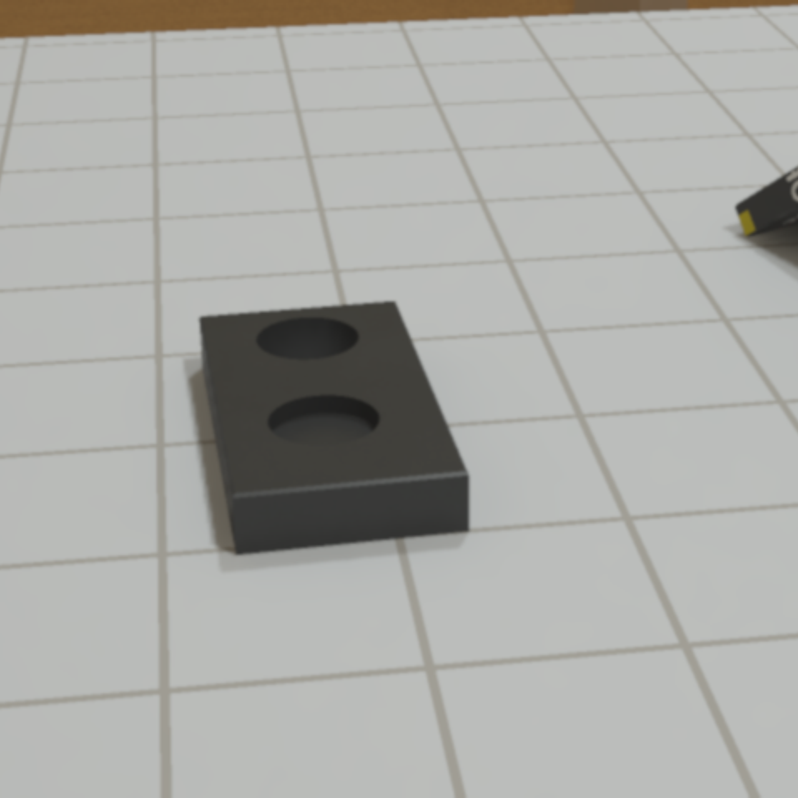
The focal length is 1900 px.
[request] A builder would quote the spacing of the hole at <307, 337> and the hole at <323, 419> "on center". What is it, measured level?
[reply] 3.3 cm
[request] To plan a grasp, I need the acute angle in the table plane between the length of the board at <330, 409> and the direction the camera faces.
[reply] 9 degrees
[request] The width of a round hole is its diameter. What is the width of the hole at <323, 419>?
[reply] 1.9 cm
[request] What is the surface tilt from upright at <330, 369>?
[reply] 90 degrees
